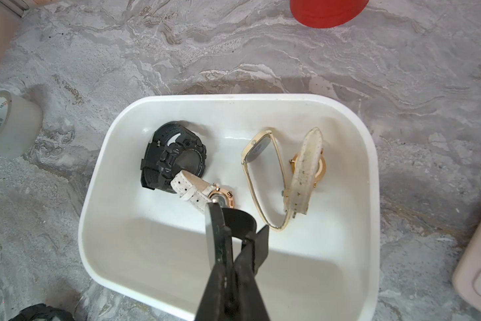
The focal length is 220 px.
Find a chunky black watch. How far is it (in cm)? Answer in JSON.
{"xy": [174, 155], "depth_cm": 21.7}
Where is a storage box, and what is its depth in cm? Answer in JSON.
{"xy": [152, 254], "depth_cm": 24.7}
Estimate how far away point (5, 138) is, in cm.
35.3
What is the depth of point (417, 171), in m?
0.193
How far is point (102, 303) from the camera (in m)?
0.257
